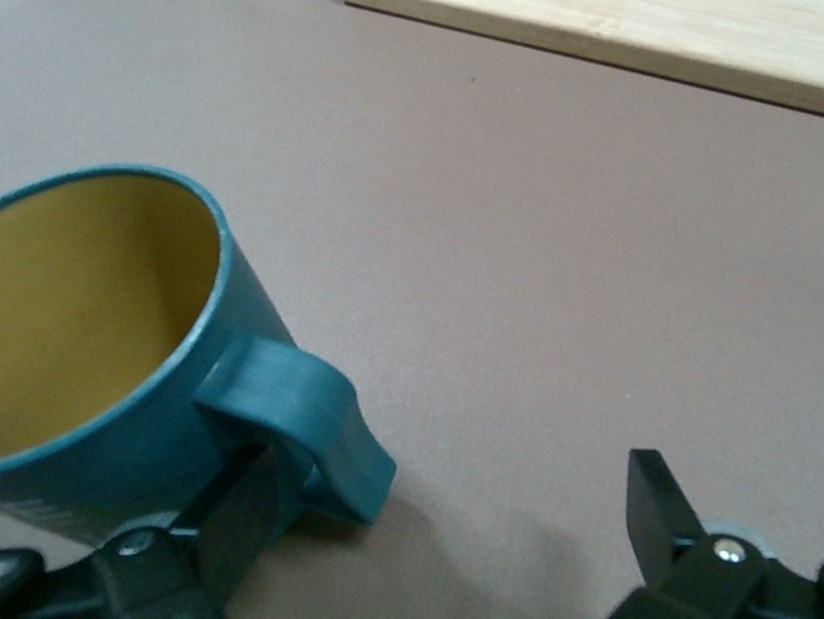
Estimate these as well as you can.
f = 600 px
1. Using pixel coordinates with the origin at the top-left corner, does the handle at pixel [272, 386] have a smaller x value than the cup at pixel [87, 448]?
No
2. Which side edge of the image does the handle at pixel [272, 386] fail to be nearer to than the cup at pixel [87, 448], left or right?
Left
